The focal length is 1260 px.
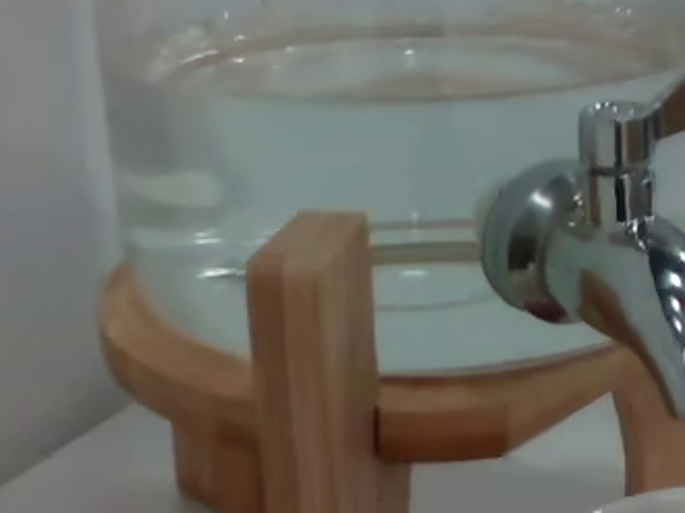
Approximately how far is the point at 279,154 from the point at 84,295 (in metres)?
0.226

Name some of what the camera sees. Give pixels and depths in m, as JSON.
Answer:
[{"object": "faucet", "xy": [640, 258], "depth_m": 0.225}]

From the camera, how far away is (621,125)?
0.222m

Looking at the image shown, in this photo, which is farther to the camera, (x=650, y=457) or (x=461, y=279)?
(x=650, y=457)

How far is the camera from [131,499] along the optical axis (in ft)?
1.369

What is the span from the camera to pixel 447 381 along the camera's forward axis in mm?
259

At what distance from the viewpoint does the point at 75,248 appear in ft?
1.515

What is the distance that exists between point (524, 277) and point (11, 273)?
24.1 centimetres

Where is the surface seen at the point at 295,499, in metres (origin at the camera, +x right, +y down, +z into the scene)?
(-0.009, 0.045, 0.234)

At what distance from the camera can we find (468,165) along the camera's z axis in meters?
0.251

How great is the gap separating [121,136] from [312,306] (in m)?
0.096

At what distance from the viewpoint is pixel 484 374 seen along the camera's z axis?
26.0cm

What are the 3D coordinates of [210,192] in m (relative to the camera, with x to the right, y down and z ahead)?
(-0.028, -0.014, 0.273)

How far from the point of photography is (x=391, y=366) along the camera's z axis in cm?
26.3

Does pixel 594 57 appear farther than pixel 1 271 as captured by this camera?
No

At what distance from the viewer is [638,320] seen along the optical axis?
0.222 metres

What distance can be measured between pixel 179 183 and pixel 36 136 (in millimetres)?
175

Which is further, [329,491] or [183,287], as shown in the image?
[183,287]
